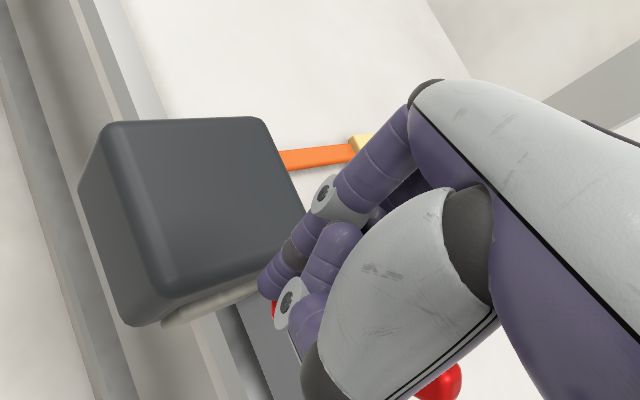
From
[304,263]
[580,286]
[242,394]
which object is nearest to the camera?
[580,286]

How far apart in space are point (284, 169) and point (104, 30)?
269 mm

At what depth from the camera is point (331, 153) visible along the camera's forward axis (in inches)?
24.51

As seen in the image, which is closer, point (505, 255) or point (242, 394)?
point (505, 255)

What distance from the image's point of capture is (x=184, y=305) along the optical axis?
0.305 m

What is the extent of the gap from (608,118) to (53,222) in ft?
3.583

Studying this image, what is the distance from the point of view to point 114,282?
309 mm

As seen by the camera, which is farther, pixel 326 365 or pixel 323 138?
pixel 323 138

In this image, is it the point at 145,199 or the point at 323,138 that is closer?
the point at 145,199

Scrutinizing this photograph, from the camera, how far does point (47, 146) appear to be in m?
0.996

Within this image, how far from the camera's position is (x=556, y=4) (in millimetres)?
1674

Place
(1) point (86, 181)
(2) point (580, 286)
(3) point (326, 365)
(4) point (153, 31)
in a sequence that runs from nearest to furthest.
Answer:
(2) point (580, 286), (3) point (326, 365), (1) point (86, 181), (4) point (153, 31)

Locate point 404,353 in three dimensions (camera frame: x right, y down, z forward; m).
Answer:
(0.017, 0.031, 0.086)

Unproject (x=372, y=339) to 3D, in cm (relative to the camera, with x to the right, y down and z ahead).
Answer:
(1.1, 2.9, 8.8)

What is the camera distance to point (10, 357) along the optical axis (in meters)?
1.010

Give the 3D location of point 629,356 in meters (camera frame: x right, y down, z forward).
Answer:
(0.036, 0.018, 0.050)

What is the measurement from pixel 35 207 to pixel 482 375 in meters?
1.182

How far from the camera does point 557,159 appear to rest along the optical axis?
7.2cm

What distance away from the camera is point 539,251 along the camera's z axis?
6.4 cm

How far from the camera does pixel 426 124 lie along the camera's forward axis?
4.34 inches

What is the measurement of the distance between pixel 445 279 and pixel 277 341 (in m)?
0.290

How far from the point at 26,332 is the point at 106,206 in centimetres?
99.6

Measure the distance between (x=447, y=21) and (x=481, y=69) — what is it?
28.5 centimetres
